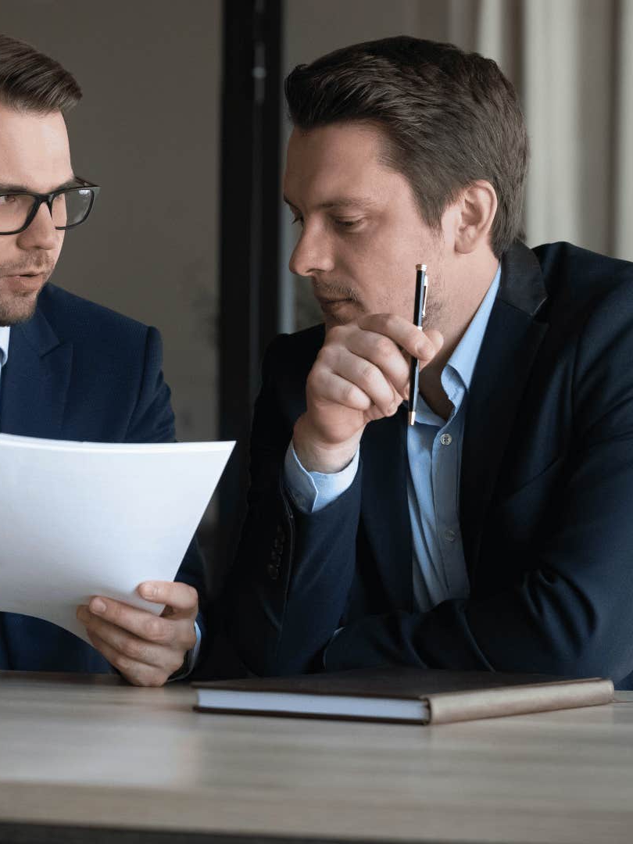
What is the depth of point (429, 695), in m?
1.827
